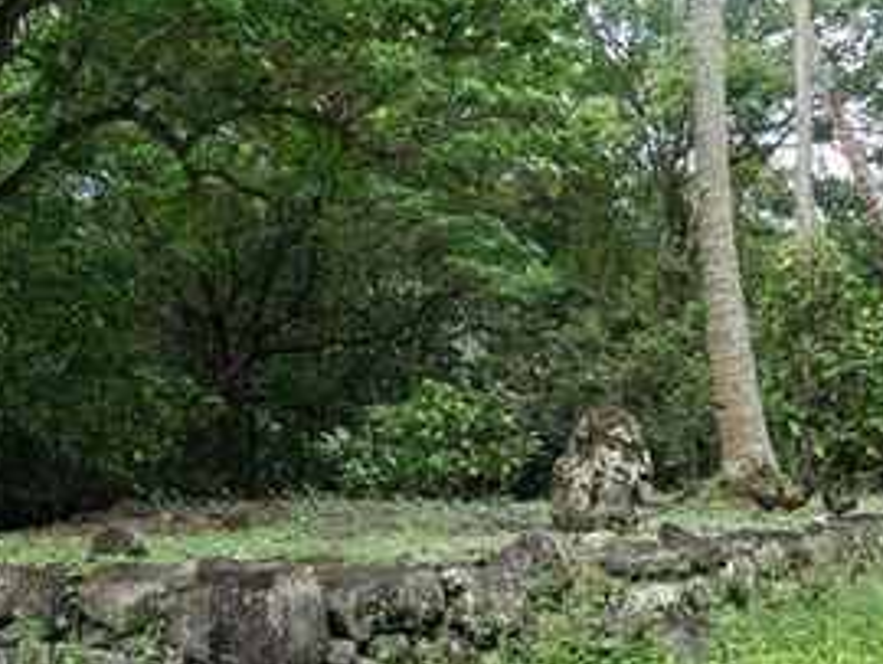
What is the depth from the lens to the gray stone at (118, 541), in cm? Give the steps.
Edges: (88, 545), (148, 546)
Real size parallel to the image plane ≈ 31.6 cm
Apparent size = √((148 − 88)² + (546 − 545)²) = 60 px
Focal length ≈ 1230 px
Depth = focal length × real size / apparent size = 1230 × 31.6 / 60 = 647.8 cm
